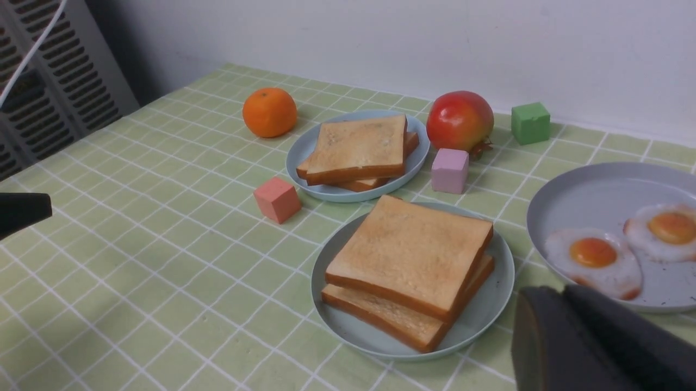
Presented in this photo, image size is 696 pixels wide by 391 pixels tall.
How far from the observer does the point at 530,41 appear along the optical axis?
587mm

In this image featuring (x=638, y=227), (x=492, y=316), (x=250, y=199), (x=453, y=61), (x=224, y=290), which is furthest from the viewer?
(x=453, y=61)

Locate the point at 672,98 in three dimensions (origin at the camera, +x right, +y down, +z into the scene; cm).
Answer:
(33.8, -11.4, 53.2)

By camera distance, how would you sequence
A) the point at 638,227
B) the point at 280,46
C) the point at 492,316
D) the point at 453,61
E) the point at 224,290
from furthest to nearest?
1. the point at 280,46
2. the point at 453,61
3. the point at 224,290
4. the point at 638,227
5. the point at 492,316

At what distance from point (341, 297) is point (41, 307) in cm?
34.1

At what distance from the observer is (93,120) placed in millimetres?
1024

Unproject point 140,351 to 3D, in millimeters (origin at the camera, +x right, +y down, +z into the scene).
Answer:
(-204, 138, 464)

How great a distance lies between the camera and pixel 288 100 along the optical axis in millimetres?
706

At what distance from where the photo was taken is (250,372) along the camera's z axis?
0.42m

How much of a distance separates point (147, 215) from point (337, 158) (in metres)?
0.26

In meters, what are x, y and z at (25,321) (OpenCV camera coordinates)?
(-0.351, 0.123, 0.522)

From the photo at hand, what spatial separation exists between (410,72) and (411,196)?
0.24m

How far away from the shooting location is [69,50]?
3.133 feet

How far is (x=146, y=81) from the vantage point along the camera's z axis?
1209mm

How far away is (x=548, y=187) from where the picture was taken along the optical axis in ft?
1.64

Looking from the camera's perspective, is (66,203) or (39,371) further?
(66,203)

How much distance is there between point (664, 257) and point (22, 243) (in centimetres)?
72.2

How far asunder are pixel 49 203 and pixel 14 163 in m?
0.58

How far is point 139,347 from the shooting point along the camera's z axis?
467mm

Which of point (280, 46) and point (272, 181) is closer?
point (272, 181)

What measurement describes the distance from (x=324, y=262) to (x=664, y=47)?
0.41 m

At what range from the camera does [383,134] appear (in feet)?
1.98
